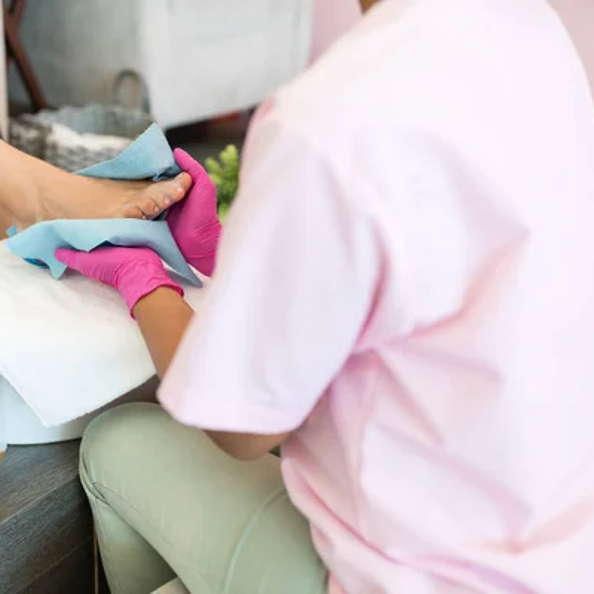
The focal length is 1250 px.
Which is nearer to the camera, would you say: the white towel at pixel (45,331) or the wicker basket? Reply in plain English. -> Between the white towel at pixel (45,331) and the wicker basket, the lens is nearest to the white towel.
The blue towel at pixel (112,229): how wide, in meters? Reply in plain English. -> The blue towel at pixel (112,229) is approximately 0.26 m in width.
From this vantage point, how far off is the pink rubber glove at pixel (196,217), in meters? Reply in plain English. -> The camera sees the pink rubber glove at pixel (196,217) at a depth of 1.84 m.
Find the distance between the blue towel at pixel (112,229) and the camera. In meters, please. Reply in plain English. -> In this image, the depth of the blue towel at pixel (112,229) is roughly 1.77 m.
